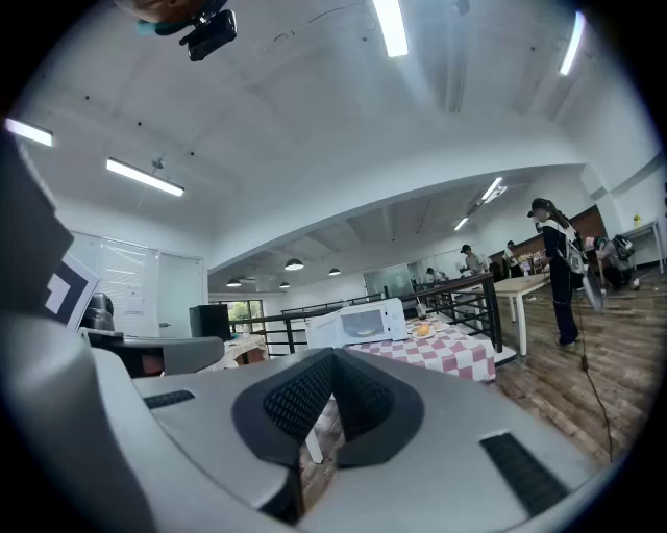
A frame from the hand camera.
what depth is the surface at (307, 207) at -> 2.14 metres
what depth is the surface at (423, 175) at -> 1.61 metres
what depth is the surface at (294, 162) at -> 2.26 metres
